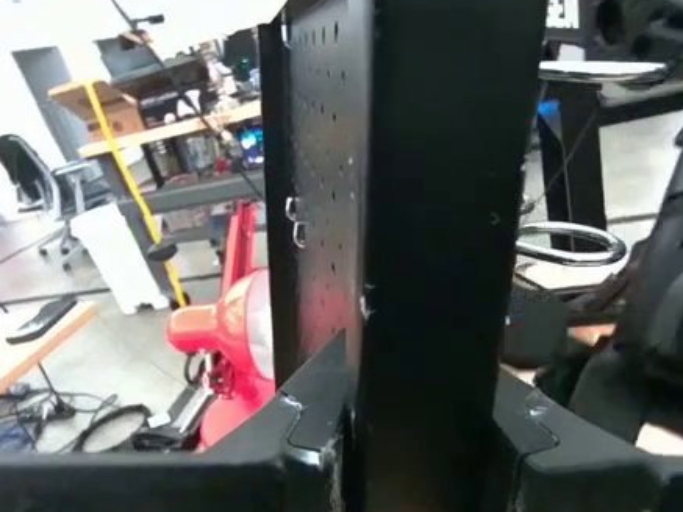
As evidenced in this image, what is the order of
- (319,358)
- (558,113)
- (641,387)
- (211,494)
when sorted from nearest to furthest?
(211,494) < (319,358) < (641,387) < (558,113)

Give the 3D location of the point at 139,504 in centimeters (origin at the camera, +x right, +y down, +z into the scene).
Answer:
(-1.4, 1.7, 3.5)

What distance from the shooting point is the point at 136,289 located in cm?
285.0

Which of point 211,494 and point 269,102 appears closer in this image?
point 211,494

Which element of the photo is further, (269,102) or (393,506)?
(269,102)

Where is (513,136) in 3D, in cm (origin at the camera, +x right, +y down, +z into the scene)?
(1.9, -1.3, 5.4)

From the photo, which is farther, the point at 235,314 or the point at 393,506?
the point at 235,314

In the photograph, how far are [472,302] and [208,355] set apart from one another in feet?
1.831

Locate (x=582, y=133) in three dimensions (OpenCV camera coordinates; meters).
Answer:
(0.553, -0.282, 1.145)

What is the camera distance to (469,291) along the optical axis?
0.060 meters

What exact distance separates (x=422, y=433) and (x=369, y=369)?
0.012 meters

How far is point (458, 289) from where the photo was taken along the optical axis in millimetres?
60

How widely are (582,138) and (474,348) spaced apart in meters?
1.259

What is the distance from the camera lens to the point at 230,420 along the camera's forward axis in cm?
61.1

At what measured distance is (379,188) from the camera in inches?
2.19

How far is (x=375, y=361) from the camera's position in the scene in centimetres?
6.2

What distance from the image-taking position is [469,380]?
0.064 m

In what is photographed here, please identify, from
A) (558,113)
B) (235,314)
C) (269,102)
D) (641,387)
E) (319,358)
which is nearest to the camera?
(319,358)

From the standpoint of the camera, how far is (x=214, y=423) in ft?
2.022

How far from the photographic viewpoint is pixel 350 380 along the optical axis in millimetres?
69

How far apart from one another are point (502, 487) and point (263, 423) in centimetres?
3.2

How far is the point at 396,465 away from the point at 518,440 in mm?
17
